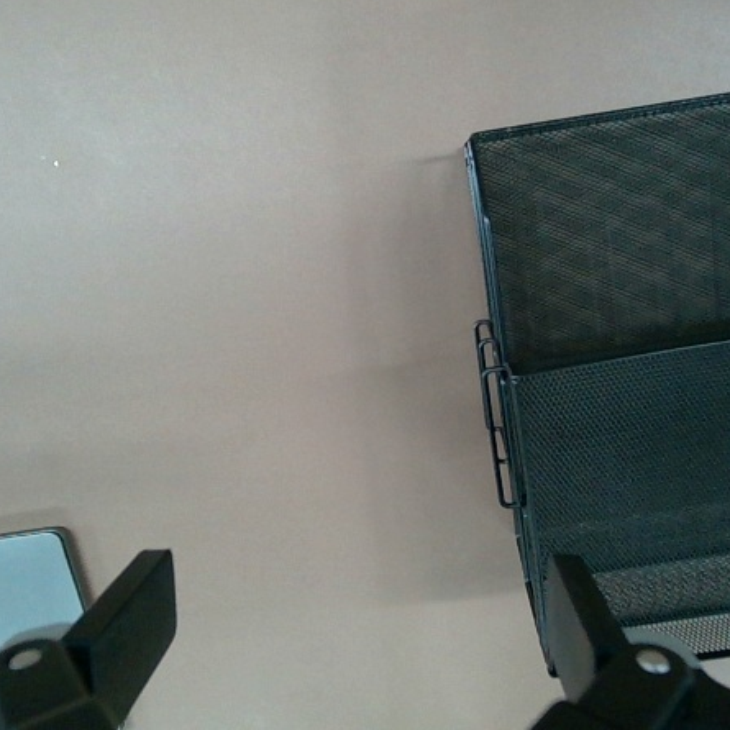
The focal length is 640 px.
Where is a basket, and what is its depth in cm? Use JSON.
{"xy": [676, 286], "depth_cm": 48.8}
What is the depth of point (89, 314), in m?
0.499
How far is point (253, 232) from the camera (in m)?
0.484
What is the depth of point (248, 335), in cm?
50.2
